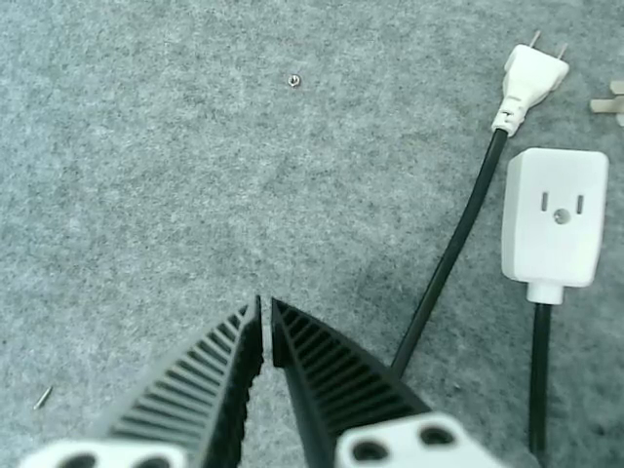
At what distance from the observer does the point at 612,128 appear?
0.186 metres

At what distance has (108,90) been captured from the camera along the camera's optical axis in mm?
211

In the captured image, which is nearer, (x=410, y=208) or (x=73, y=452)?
(x=73, y=452)

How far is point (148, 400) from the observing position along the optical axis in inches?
3.37

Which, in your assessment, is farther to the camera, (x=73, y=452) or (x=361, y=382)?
(x=361, y=382)

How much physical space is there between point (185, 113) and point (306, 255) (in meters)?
0.088

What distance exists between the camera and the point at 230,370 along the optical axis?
0.309ft

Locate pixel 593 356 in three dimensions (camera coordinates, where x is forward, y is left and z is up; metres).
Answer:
(0.168, -0.108, -0.046)

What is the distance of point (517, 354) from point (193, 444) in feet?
0.452

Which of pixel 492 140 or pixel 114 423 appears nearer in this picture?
pixel 114 423

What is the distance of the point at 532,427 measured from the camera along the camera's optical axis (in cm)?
16.3

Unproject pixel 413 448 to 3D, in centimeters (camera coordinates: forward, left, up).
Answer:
(7.1, -1.7, -3.4)

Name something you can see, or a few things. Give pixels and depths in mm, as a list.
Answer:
- bare carpet (147, 175): 199 mm

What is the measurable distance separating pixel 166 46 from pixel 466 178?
0.505 ft

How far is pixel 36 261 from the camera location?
195mm

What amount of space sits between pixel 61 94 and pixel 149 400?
18.4 centimetres

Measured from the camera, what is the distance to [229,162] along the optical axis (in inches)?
7.76

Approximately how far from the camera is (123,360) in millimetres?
182
